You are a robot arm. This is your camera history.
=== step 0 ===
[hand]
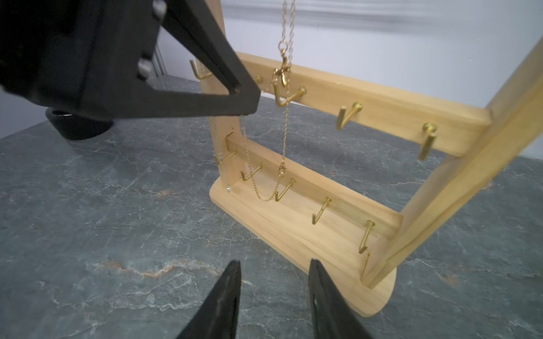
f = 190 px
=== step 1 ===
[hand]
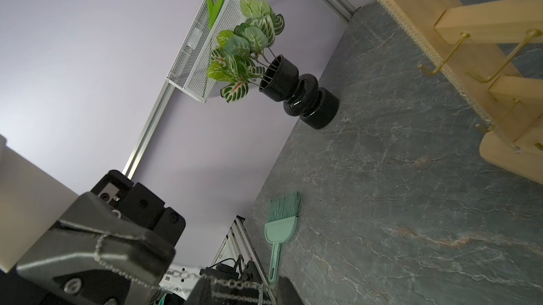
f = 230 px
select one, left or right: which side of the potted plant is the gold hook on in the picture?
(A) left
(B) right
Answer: B
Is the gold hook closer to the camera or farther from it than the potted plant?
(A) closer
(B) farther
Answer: A
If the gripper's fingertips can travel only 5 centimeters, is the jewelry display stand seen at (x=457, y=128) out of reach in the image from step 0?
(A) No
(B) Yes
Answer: B
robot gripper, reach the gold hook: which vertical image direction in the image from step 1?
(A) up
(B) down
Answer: A
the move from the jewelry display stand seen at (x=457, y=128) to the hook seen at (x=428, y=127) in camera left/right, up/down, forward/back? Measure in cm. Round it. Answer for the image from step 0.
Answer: 1 centimeter to the left; 0 centimeters up; 1 centimeter forward
